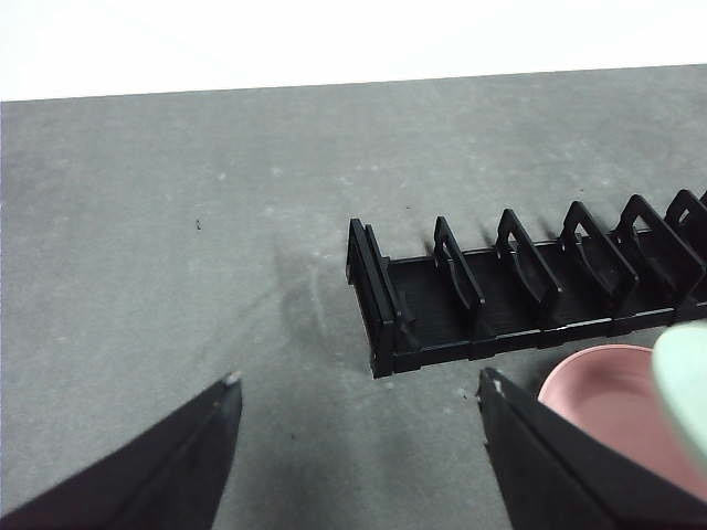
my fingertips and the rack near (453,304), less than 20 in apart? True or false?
true
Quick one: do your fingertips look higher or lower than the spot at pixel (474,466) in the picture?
higher
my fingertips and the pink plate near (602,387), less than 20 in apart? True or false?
true
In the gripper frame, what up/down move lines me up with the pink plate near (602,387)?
down by 7.0 in
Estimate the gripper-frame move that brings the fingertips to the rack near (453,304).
right by 3.4 in, then down by 5.2 in, then forward by 13.0 in
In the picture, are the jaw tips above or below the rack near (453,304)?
below
